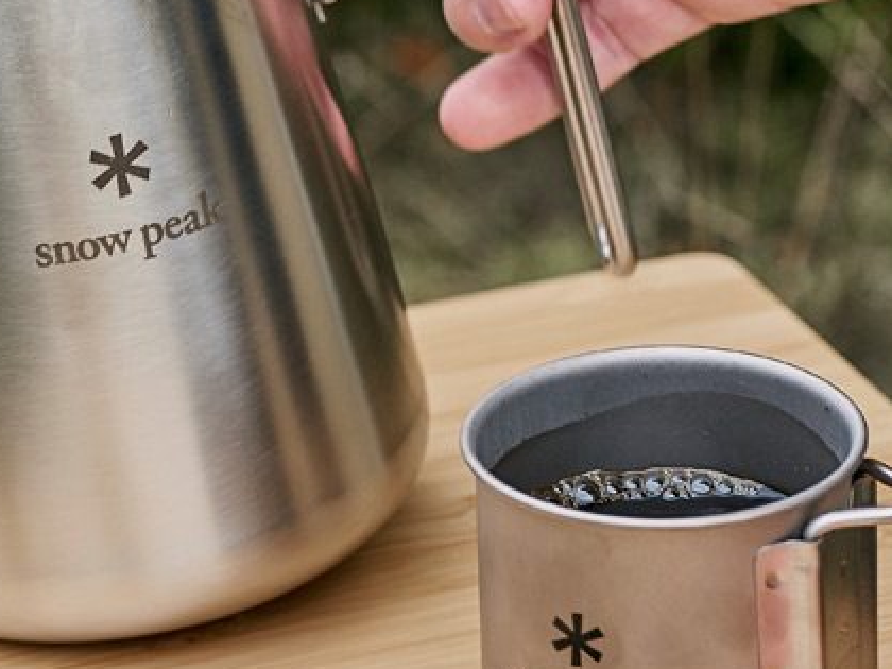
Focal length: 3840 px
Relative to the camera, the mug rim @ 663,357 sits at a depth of seventy-four centimetres.
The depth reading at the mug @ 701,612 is sixty-nine centimetres.
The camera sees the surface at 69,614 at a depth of seventy-eight centimetres.
